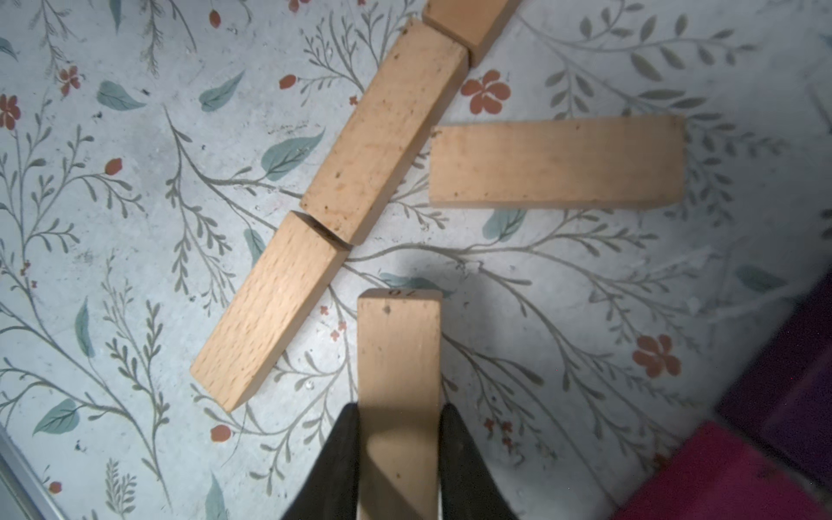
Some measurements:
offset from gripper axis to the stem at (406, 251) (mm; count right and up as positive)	(+0, +38)
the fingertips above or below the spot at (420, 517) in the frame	above
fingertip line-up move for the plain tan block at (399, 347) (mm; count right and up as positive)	(-2, +29)
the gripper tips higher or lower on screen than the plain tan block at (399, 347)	lower
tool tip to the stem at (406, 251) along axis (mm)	41
